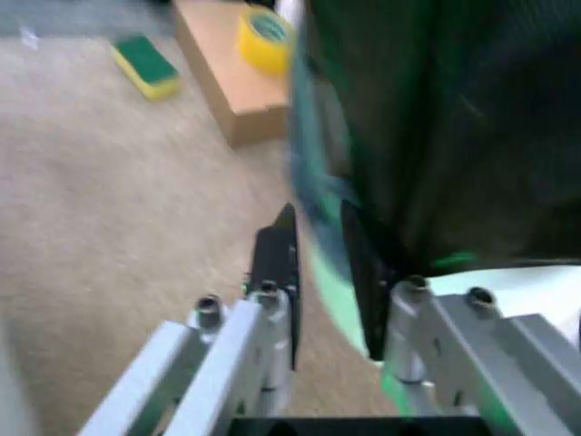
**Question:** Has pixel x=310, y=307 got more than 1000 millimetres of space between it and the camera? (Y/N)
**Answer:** N

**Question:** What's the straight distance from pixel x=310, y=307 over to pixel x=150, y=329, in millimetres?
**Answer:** Close to 212 millimetres.

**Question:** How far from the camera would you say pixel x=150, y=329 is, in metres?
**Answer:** Its depth is about 0.338 metres.

